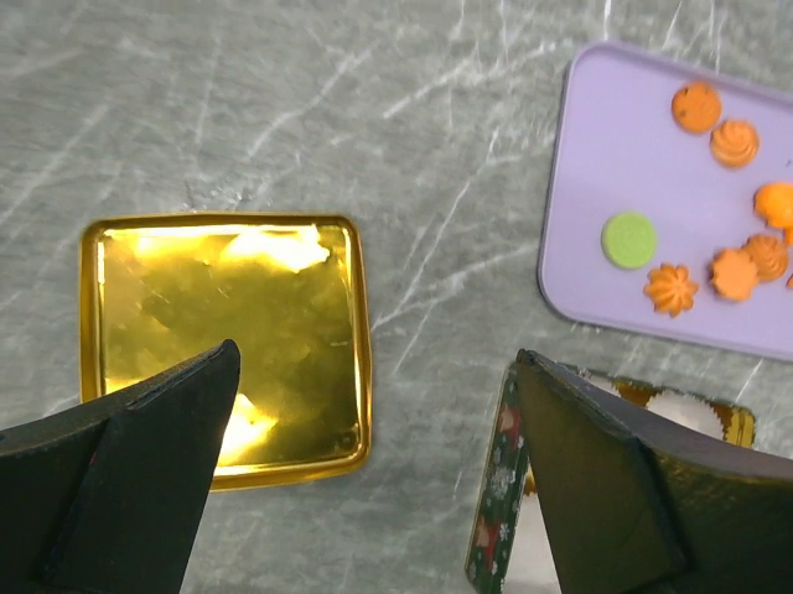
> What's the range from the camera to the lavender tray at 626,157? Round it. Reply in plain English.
39 cm, roughly.
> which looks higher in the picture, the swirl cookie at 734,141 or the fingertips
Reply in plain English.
In the picture, the swirl cookie at 734,141 appears higher than the fingertips.
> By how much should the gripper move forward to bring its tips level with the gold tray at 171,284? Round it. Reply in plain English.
Looks like 13 cm.
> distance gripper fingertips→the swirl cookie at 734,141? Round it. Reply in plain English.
Estimated at 40 cm.
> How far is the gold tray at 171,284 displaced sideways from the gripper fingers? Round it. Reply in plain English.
That's 14 cm left.
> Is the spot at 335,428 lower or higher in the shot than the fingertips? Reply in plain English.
In the shot, the spot at 335,428 appears lower than the fingertips.
